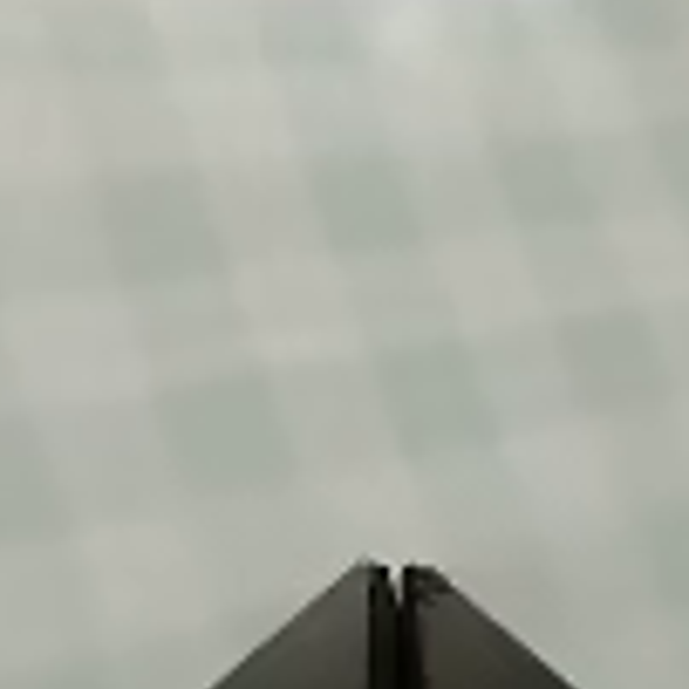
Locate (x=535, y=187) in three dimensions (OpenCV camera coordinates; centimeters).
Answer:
(6.9, -5.7, 59.2)

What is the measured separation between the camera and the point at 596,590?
544mm

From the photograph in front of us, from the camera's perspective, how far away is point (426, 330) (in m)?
0.55

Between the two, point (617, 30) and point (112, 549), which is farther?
point (617, 30)

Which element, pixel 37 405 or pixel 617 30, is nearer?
pixel 37 405

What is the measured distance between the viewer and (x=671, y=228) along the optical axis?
0.61 meters

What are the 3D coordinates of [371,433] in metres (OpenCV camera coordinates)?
(0.009, 0.029, 0.530)

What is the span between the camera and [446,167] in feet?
1.90

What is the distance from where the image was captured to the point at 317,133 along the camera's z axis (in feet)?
1.84

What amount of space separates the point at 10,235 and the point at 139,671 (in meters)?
0.14

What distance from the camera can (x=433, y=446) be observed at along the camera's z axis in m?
0.54

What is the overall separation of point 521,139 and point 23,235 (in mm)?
191

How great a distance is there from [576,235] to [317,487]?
0.15m

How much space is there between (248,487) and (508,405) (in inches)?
3.99

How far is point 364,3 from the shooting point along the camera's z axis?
58.8cm

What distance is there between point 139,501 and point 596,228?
208 mm

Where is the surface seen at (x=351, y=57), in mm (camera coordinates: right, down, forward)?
(3, -100, 577)

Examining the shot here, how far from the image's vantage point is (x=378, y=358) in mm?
541

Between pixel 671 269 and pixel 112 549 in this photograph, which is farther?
pixel 671 269

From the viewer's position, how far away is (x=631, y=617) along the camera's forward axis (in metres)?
0.55

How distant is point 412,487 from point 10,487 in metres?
0.13
